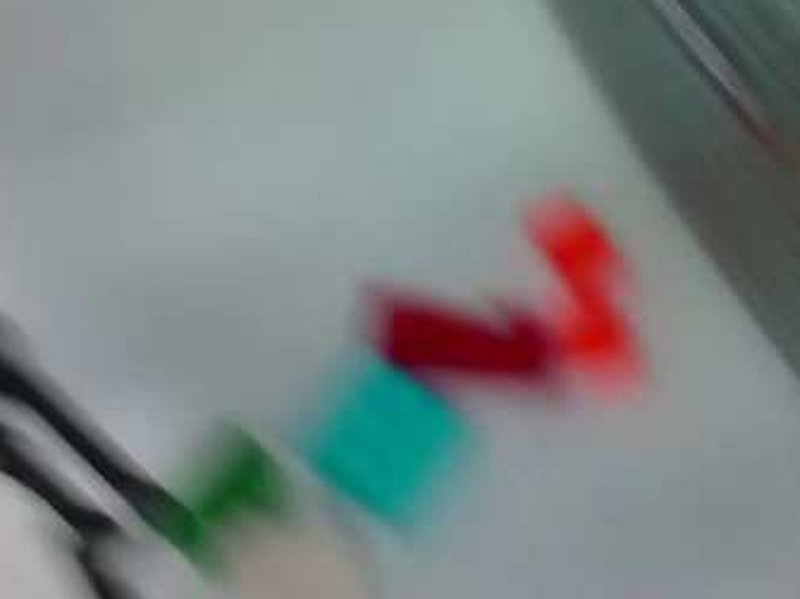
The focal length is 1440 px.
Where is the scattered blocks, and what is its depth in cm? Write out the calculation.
Pixel: (423, 394)
Opposite edges: (348, 503), (421, 382)
Span in pixels = √((421 − 348)² + (503 − 382)²) = 141 px
Physical span ≈ 3.7 cm
Depth = focal length × physical span ÷ span in pixels = 1440 × 3.7 ÷ 141 = 37.8 cm
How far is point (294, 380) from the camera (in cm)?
40.2
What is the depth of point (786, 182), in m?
0.285
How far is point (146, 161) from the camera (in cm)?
45.3
